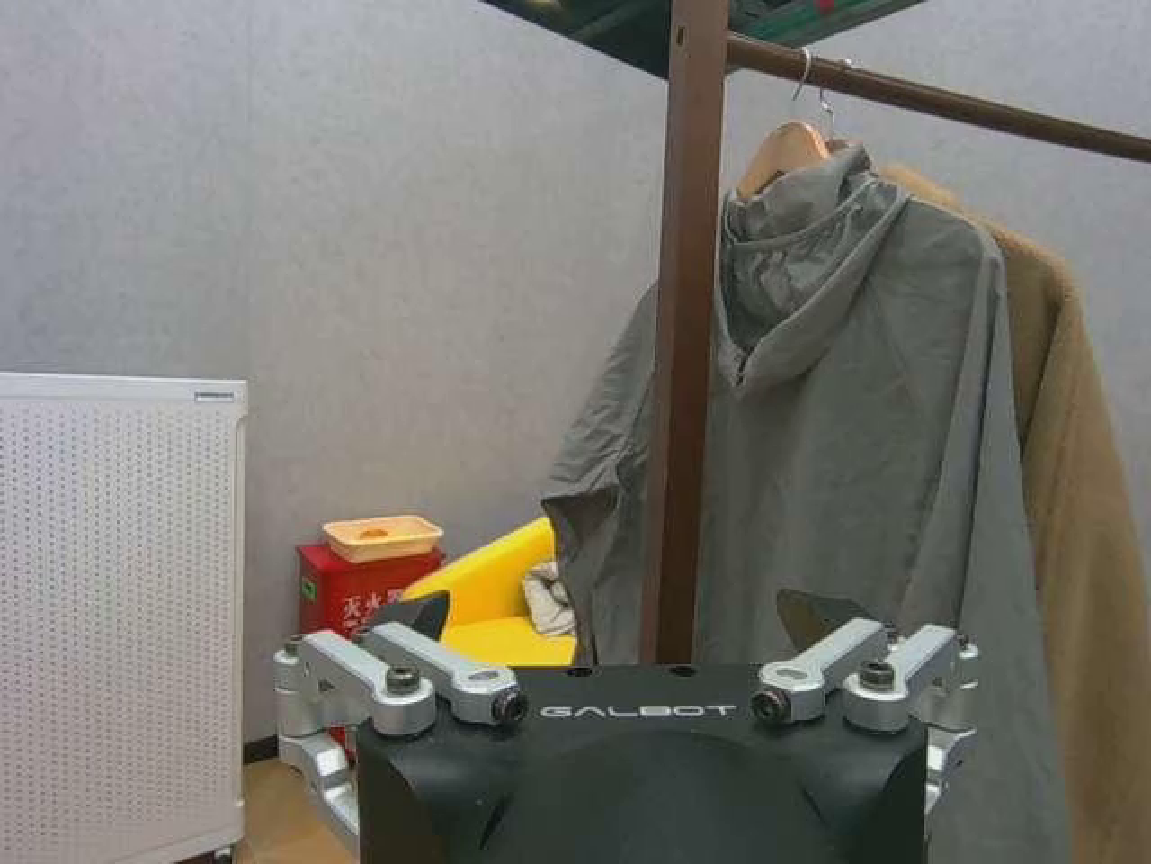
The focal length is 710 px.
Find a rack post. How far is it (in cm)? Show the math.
Position in the image: (696, 58)
Opposite edges: (656, 329), (708, 332)
Apparent span = sqrt((708 - 656)**2 + (332 - 329)**2) = 52 px
True span ~ 4.4 cm
Depth = focal length * true span / apparent span = 710 * 4.4 / 52 = 60.1 cm
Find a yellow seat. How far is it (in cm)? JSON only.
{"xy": [490, 629], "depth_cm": 188.6}
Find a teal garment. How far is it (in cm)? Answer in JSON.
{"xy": [860, 468], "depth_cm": 55.4}
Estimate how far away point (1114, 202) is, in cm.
158.5
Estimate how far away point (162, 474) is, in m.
1.36
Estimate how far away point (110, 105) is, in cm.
157.6
